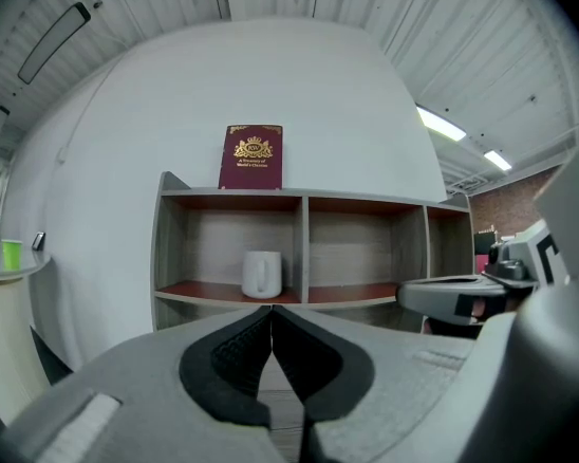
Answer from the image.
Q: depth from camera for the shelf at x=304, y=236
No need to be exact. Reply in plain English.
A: From the lens, the shelf at x=304, y=236 is about 29 cm away.
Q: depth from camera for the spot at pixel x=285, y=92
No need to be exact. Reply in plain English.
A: From the lens, the spot at pixel x=285, y=92 is about 48 cm away.
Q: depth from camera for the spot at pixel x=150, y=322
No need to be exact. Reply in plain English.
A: From the lens, the spot at pixel x=150, y=322 is about 34 cm away.
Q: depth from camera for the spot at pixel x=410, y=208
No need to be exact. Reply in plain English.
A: From the lens, the spot at pixel x=410, y=208 is about 36 cm away.
